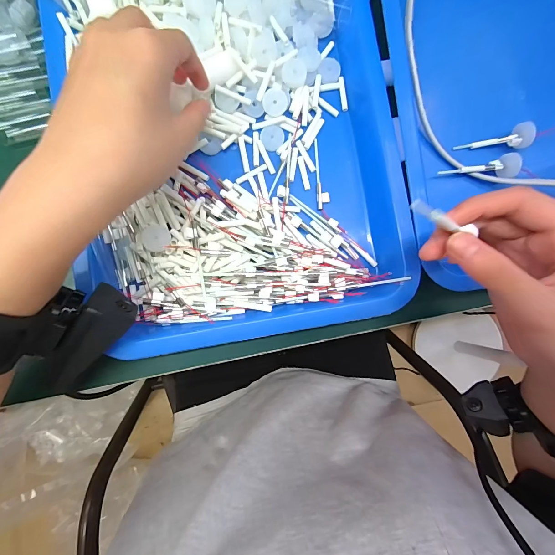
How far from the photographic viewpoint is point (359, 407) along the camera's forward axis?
38.5 centimetres

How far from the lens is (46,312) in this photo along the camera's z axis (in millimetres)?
166

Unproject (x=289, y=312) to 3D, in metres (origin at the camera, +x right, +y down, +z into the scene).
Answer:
(0.010, 0.029, 0.241)

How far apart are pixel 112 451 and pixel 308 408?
0.31 metres

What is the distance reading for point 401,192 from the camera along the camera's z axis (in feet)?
0.79

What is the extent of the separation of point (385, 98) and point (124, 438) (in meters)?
0.58

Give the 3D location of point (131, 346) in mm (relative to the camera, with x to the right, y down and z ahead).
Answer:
(-109, 52, 222)

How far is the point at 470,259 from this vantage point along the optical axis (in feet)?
0.52

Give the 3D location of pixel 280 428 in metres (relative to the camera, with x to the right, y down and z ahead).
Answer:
(0.004, 0.170, 0.335)

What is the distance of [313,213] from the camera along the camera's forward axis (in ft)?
0.85

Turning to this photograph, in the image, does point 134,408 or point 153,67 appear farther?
point 134,408

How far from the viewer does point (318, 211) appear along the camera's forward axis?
262 millimetres

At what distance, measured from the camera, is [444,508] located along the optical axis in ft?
0.71

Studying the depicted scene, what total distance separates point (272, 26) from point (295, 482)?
1.321ft

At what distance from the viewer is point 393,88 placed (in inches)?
9.41

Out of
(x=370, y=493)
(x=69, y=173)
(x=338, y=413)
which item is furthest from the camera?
(x=338, y=413)

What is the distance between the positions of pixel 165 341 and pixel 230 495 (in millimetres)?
143

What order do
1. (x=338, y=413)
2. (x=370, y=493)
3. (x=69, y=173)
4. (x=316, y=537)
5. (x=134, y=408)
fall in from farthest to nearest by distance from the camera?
1. (x=134, y=408)
2. (x=338, y=413)
3. (x=370, y=493)
4. (x=316, y=537)
5. (x=69, y=173)

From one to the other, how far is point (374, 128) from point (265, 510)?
0.33 meters

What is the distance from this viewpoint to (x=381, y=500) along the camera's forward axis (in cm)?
22.5

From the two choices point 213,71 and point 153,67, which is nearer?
point 153,67

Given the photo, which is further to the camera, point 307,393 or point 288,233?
point 307,393

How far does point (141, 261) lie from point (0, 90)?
7.80 inches
